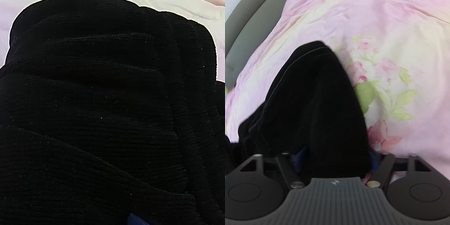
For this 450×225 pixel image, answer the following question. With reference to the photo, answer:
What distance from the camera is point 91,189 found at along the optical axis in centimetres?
13.6

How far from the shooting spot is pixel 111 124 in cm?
14.9

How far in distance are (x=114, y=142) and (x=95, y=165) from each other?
16mm

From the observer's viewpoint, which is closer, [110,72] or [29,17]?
[110,72]

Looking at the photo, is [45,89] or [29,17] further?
[29,17]

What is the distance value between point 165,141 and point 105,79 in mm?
45

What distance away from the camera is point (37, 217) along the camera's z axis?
12.4 centimetres

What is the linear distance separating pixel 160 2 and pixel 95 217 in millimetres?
455

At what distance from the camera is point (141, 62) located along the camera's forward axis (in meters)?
0.170

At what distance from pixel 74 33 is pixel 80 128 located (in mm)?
62

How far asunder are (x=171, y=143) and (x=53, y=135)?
0.061m

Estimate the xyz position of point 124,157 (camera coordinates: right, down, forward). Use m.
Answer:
(0.006, 0.022, 0.147)

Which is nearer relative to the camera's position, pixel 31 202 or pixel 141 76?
pixel 31 202

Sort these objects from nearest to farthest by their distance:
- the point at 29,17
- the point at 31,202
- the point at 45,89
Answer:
the point at 31,202
the point at 45,89
the point at 29,17

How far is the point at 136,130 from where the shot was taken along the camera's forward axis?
0.496 feet

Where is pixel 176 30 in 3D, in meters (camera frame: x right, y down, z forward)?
(0.043, -0.053, 0.188)

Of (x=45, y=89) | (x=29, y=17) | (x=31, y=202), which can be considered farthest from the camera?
(x=29, y=17)

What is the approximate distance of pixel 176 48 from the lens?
0.181m

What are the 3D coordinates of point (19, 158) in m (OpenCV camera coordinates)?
(-0.044, 0.022, 0.137)

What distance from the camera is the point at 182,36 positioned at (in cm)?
18.7

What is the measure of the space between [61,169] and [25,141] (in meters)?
0.022

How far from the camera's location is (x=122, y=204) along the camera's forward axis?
0.137 m

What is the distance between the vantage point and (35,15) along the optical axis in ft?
0.621
